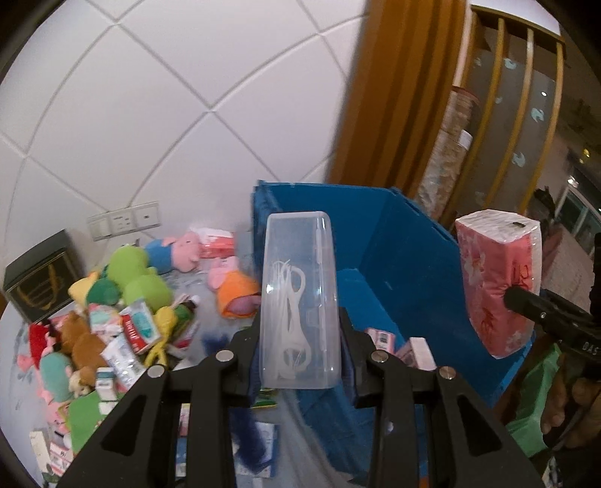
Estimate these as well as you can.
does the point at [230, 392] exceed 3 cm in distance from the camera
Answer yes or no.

yes

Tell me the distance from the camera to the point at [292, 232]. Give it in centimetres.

11.0

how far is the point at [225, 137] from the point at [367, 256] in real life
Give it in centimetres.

58.7

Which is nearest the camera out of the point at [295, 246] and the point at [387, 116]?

point at [295, 246]

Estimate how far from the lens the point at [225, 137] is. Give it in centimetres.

59.6

